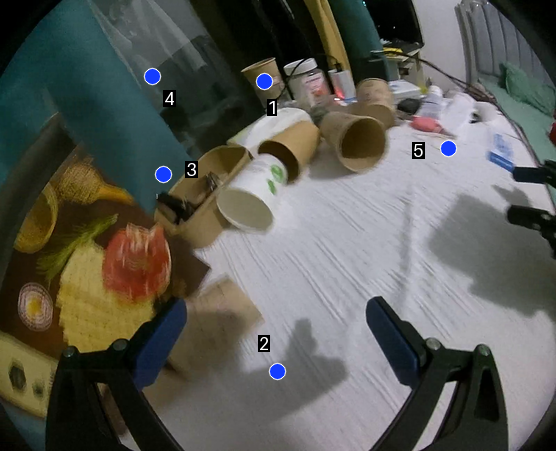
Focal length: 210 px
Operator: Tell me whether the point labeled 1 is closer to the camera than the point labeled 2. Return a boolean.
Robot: False
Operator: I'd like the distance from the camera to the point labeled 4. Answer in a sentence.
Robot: Looking through the camera, the point labeled 4 is about 583 mm away.
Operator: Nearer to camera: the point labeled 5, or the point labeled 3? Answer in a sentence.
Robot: Comparing how far the point labeled 5 and the point labeled 3 are from the camera, the nearer is the point labeled 5.
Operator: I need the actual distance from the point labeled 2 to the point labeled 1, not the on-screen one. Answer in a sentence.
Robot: The distance from the point labeled 2 to the point labeled 1 is 474 mm.
